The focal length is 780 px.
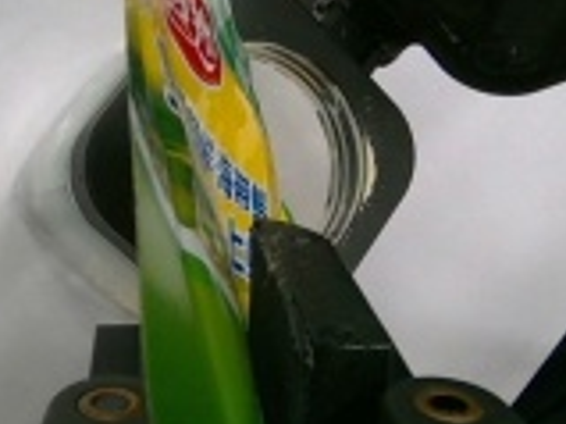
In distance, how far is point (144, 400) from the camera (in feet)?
0.255

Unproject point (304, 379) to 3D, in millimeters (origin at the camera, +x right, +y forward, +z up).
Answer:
(2, 80, -17)

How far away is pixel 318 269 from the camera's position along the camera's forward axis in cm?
9.6

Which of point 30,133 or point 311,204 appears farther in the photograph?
point 30,133

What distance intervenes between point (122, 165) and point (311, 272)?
89 millimetres

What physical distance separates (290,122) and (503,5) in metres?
0.055

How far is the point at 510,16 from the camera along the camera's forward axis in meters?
0.187

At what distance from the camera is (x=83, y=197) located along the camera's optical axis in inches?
6.70

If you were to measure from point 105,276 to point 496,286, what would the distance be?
17.0 cm

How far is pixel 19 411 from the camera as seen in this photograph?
23.2 cm

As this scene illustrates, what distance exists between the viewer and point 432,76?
0.322 m

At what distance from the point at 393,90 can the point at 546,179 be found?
0.281 feet

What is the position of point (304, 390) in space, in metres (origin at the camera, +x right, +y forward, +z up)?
(0.002, 0.080, -0.018)

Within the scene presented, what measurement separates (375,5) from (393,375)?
5.37 inches

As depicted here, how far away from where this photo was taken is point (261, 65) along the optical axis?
0.647ft

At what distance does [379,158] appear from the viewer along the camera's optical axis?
0.669 ft

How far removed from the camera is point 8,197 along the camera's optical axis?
0.234 metres

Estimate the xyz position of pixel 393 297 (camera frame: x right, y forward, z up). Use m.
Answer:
(0.041, 0.310, -0.034)

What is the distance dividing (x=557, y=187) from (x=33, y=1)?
0.231 meters
